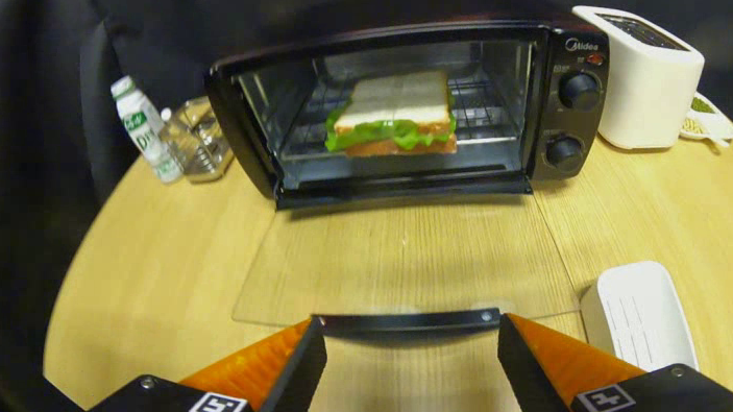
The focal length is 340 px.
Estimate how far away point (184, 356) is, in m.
0.220
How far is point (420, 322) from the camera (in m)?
0.208
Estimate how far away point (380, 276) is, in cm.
27.4
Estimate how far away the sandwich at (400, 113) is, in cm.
28.3
